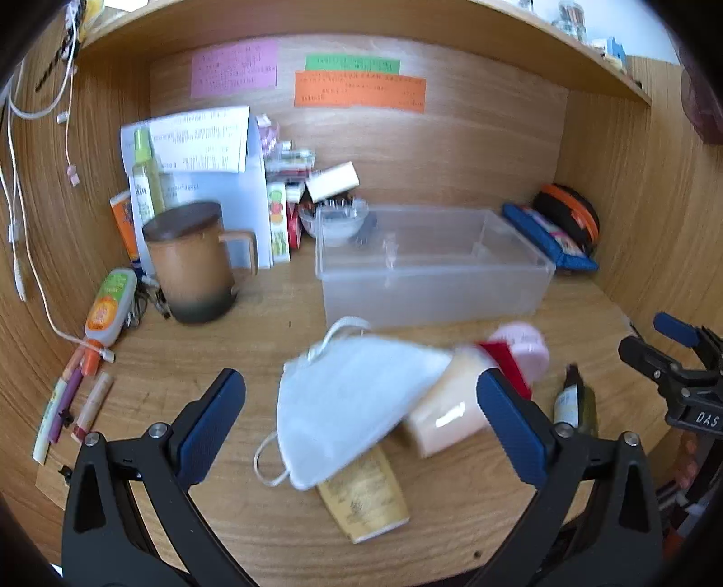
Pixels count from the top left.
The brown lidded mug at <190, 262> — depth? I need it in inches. Maybe 8.9 inches.
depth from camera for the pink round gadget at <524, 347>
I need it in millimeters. Estimated at 182 millimeters.
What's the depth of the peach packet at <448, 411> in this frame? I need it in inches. I'd estimate 5.9 inches.
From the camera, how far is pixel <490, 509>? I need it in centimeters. Maybe 13.3 centimeters.
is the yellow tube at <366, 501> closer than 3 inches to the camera Nope.
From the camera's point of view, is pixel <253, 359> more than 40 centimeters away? Nope.
